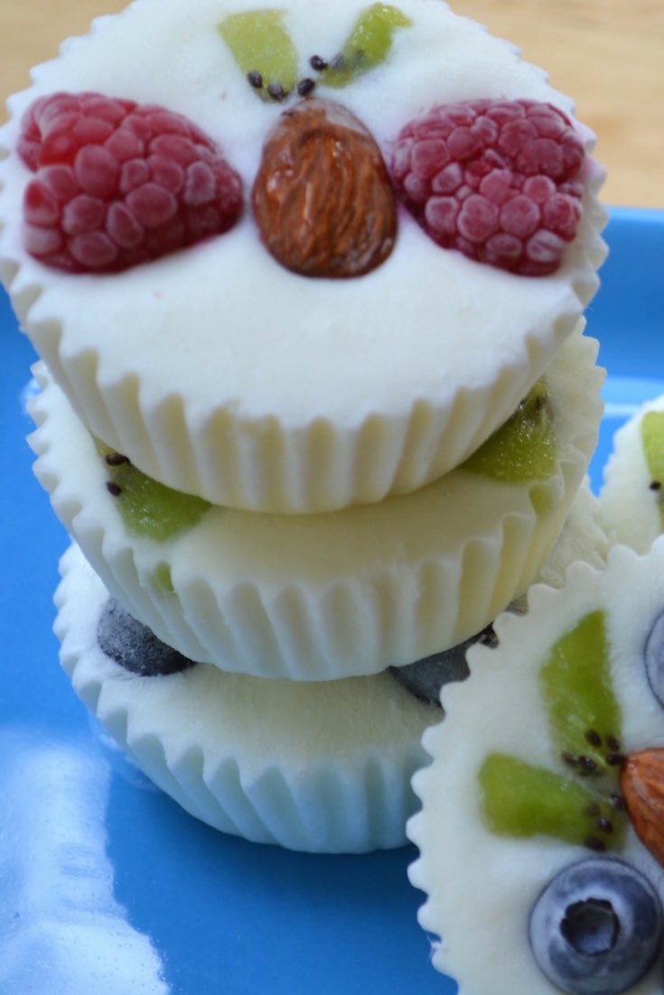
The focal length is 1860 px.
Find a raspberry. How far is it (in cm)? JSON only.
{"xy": [118, 183], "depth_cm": 17.2}
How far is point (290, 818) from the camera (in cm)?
22.2
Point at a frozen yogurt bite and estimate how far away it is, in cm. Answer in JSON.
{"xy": [270, 724], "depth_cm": 21.4}
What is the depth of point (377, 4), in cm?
19.9
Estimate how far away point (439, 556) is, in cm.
18.8
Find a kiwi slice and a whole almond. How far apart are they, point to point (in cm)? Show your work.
Kiwi slice: at (584, 699), depth: about 19.6 cm
Whole almond: at (324, 194), depth: about 17.8 cm
Gap across the image: about 5.7 cm
Depth gap = 19.6 - 17.8 = 1.8 cm
Total distance = sqrt(gap across the image^2 + depth gap^2) = sqrt(5.7^2 + 1.8^2) = 6.0 cm
